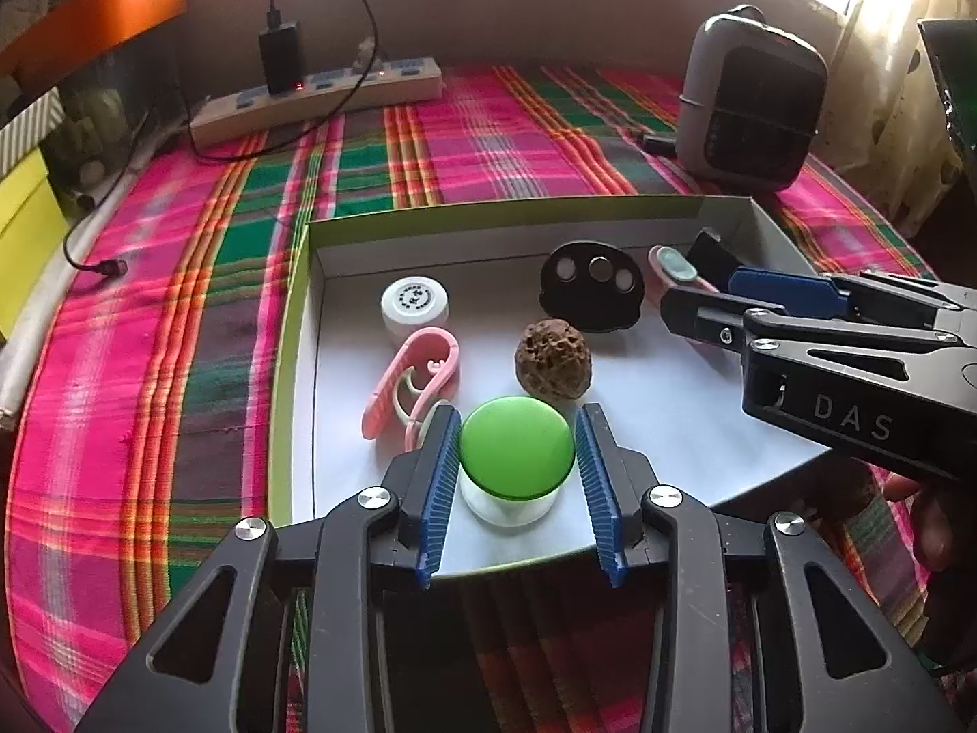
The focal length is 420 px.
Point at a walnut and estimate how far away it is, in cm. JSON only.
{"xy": [553, 364], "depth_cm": 14.3}
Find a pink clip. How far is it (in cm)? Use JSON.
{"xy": [432, 352], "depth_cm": 15.4}
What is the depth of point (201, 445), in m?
0.131
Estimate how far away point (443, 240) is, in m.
0.193
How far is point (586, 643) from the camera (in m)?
0.102
